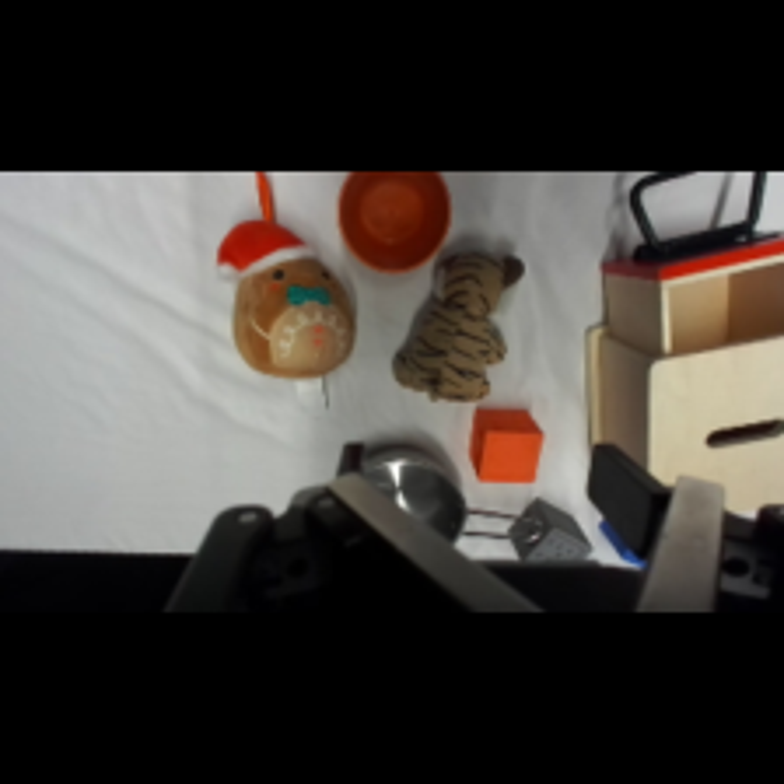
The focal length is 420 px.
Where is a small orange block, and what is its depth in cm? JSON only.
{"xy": [509, 446], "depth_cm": 39.9}
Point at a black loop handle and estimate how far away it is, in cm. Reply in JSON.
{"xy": [656, 250], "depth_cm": 33.4}
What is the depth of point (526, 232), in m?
0.374
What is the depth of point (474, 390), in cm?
37.6
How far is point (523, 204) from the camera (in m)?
0.366
